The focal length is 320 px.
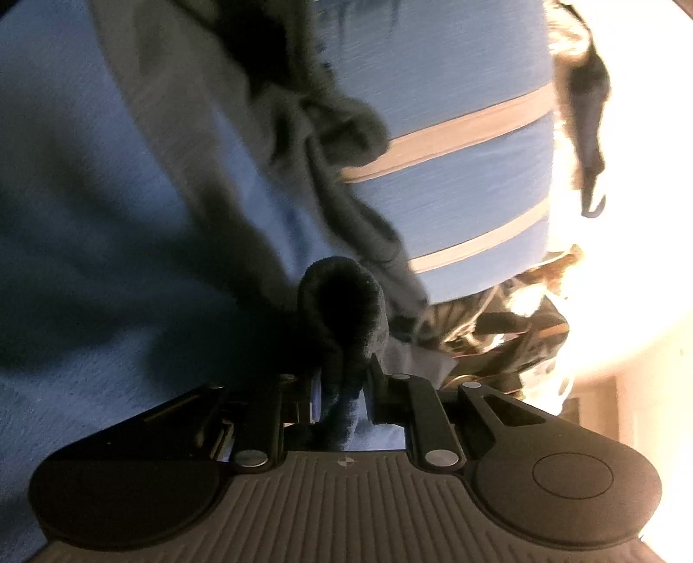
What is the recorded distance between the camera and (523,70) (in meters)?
0.250

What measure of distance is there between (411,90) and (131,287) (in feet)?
0.932

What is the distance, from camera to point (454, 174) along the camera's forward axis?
0.359m

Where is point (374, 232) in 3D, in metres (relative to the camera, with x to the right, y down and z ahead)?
(0.027, -0.058, 0.318)

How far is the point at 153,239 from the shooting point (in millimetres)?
120

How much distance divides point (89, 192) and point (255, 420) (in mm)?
103

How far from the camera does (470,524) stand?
0.041m

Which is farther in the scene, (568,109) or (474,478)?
(568,109)

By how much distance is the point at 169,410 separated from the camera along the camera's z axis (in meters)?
0.074

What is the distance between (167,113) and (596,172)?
0.649m

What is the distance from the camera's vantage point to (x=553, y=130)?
13.35 inches

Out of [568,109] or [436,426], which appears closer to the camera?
[436,426]

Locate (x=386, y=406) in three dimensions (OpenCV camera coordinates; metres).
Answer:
(0.012, 0.036, 0.094)

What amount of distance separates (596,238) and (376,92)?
0.808 metres

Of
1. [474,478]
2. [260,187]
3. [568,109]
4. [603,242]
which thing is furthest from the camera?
[603,242]

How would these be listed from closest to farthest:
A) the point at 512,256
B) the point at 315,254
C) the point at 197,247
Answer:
the point at 197,247
the point at 315,254
the point at 512,256

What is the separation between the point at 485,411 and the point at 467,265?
47.7 cm

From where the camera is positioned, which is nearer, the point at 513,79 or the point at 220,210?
the point at 220,210

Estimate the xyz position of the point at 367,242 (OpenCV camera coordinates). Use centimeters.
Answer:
(2.1, -4.8, 32.1)

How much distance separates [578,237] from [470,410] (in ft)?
2.770

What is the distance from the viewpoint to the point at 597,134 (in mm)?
360

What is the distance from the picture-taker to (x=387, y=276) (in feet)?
1.227

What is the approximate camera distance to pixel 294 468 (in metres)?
0.058
